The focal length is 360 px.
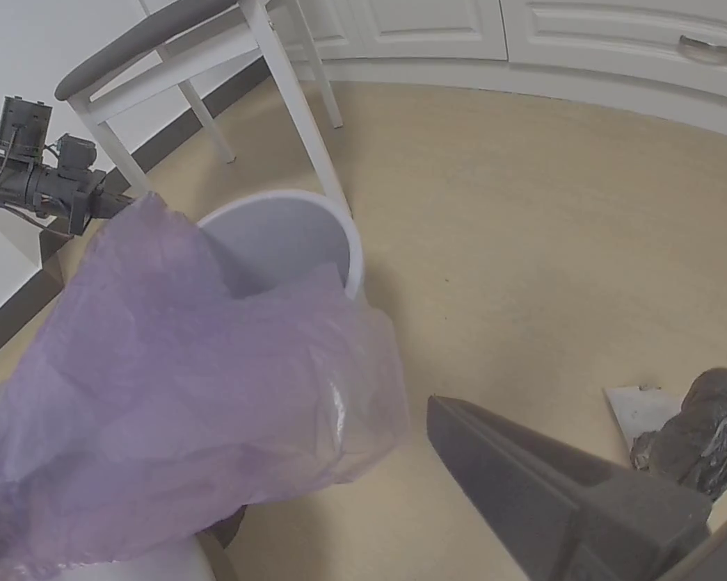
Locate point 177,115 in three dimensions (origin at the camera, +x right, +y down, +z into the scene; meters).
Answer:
(-0.660, -0.637, 1.091)

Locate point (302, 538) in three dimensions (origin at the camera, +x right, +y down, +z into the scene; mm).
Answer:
(-51, 283, 374)

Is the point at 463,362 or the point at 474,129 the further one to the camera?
the point at 474,129

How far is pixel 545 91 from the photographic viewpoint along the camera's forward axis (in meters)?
0.718

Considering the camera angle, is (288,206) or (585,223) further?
(585,223)

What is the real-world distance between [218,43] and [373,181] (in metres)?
0.410

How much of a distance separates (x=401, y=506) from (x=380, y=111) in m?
0.843

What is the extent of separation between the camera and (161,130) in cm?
107.1

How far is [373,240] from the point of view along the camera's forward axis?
24.46 inches

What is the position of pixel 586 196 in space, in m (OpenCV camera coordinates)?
(0.368, -0.135, 0.555)

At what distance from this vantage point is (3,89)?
1.972 ft

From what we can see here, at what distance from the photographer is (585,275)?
483mm

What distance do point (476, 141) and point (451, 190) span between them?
0.155 metres

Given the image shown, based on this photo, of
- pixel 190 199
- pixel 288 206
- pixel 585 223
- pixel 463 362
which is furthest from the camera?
pixel 190 199

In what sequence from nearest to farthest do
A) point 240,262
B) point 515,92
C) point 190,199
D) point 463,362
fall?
point 240,262, point 463,362, point 515,92, point 190,199

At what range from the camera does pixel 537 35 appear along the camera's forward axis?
61.2 cm

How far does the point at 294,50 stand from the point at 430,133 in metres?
0.631

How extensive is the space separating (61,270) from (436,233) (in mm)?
1075

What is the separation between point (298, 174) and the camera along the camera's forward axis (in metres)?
0.796

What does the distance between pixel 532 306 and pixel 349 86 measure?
866 mm

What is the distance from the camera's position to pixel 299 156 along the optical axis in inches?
33.24

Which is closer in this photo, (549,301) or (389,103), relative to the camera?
(549,301)

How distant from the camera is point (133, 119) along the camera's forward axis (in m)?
0.984
